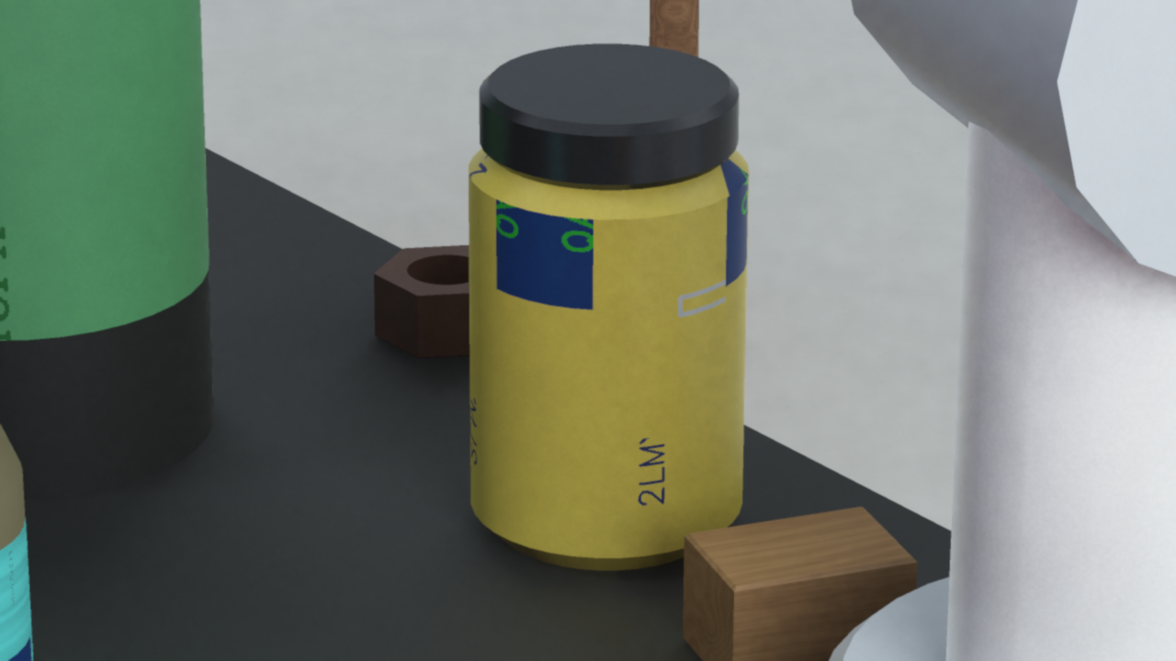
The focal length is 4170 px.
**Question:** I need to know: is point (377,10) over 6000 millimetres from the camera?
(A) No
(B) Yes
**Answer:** (A)

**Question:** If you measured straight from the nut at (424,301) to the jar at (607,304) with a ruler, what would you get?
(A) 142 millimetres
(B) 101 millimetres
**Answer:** (A)

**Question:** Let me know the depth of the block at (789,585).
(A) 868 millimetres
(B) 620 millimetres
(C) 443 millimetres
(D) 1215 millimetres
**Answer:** (A)

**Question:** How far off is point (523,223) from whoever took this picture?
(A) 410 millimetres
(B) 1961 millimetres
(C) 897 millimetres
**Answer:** (C)

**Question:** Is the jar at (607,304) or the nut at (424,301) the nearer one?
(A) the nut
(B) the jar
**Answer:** (B)

